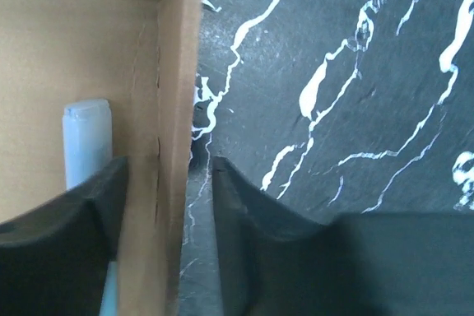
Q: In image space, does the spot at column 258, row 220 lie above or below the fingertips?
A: Below
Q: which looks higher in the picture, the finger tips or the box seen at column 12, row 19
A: The box seen at column 12, row 19
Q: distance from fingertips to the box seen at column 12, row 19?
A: Around 8.8 centimetres
